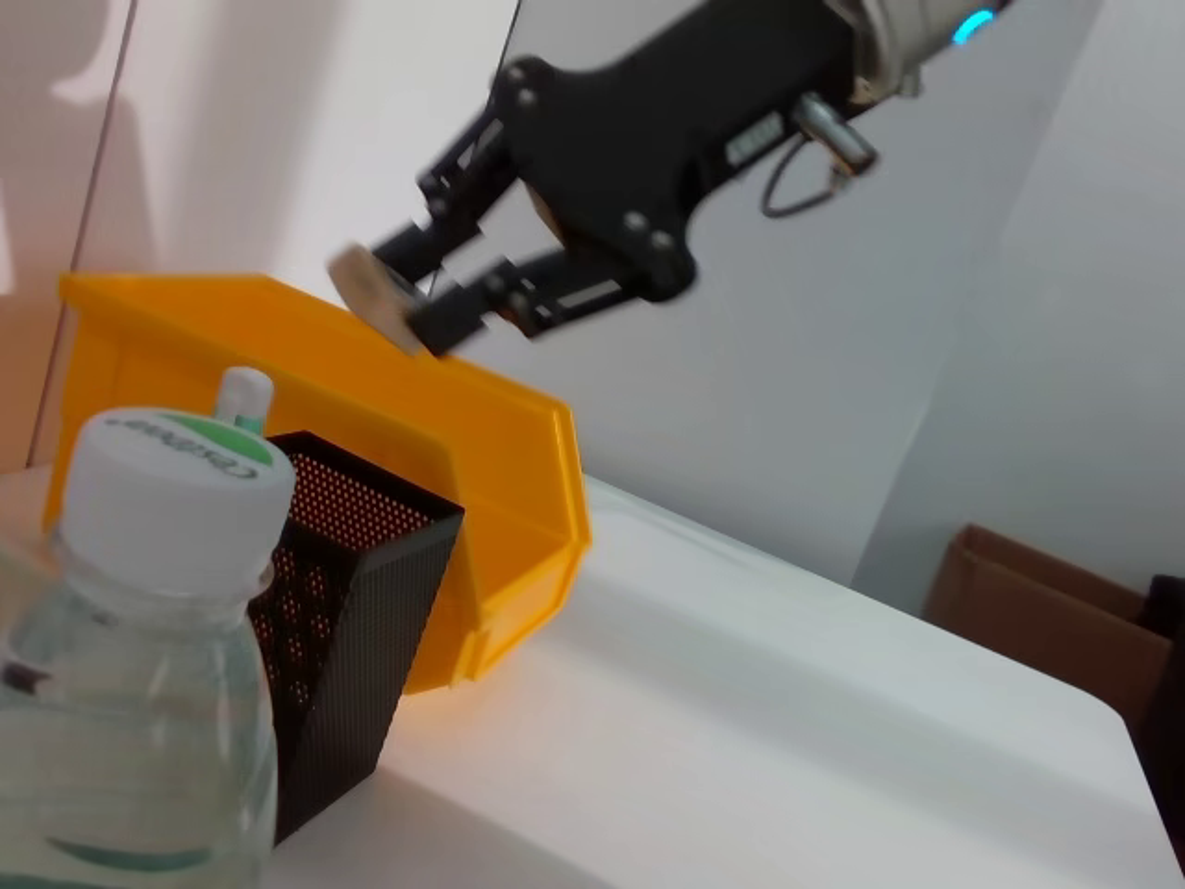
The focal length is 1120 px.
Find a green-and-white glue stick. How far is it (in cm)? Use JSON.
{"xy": [243, 393], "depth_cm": 32.6}
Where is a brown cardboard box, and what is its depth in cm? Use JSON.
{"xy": [1039, 623], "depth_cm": 248.9}
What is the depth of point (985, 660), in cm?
78.1
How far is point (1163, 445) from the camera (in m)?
2.649
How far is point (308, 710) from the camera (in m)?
0.338
